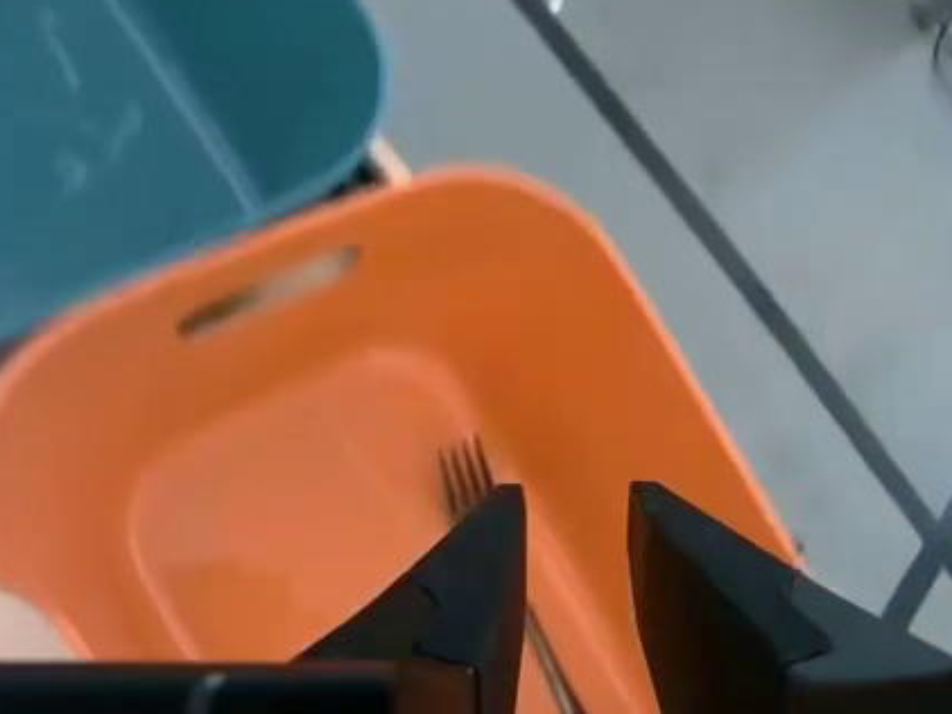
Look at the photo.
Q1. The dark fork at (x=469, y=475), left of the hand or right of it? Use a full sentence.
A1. The lateral correction needed for the dark fork at (x=469, y=475) is to the left.

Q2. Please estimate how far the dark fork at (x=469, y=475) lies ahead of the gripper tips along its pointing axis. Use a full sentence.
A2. Measured along the approach axis, the fingertips are short of the dark fork at (x=469, y=475) by 0.185 m.

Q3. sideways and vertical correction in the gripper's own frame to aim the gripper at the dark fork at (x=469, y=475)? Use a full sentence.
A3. In gripper coordinates, pointing the fingers straight at the dark fork at (x=469, y=475) calls for a shift of 0.030 m to the left and 0.092 m down.

